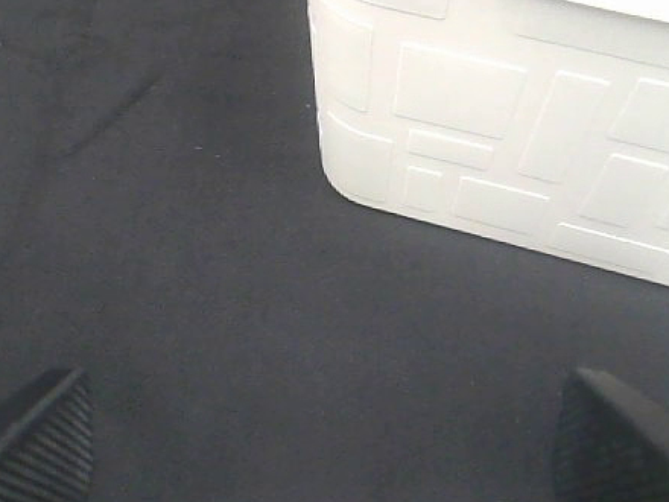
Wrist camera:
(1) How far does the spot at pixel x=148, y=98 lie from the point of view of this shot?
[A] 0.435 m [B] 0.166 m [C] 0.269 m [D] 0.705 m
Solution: [A] 0.435 m
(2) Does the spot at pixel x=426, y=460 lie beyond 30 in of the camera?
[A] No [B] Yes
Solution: [A] No
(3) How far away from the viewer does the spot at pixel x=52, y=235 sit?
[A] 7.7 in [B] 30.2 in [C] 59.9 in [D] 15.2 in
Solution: [D] 15.2 in
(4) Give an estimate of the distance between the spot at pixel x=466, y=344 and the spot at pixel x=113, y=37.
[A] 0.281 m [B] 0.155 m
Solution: [A] 0.281 m
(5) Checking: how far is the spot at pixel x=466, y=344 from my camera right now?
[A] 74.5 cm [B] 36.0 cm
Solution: [B] 36.0 cm
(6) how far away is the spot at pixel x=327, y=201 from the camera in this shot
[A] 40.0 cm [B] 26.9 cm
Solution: [A] 40.0 cm
